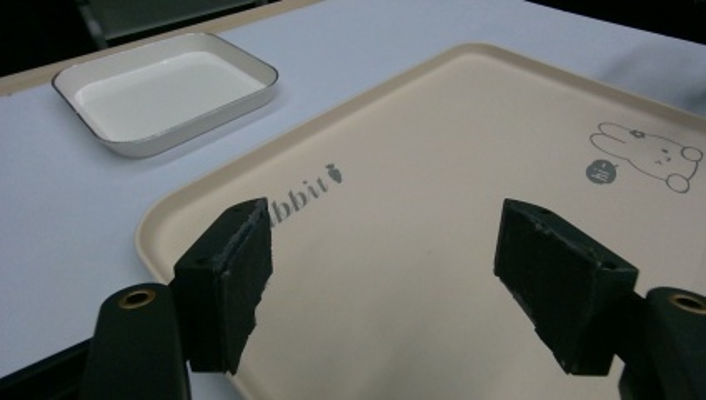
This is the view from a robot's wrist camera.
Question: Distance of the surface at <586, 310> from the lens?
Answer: 6.9 cm

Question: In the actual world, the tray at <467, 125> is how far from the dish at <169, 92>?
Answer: 27.2 cm

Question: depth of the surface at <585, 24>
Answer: 47.5 cm

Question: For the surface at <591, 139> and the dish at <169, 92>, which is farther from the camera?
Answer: The dish at <169, 92>

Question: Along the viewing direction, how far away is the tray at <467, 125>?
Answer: 30.1 cm

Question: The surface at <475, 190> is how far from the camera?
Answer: 24.9 cm

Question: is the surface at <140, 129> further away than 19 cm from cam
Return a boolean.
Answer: True

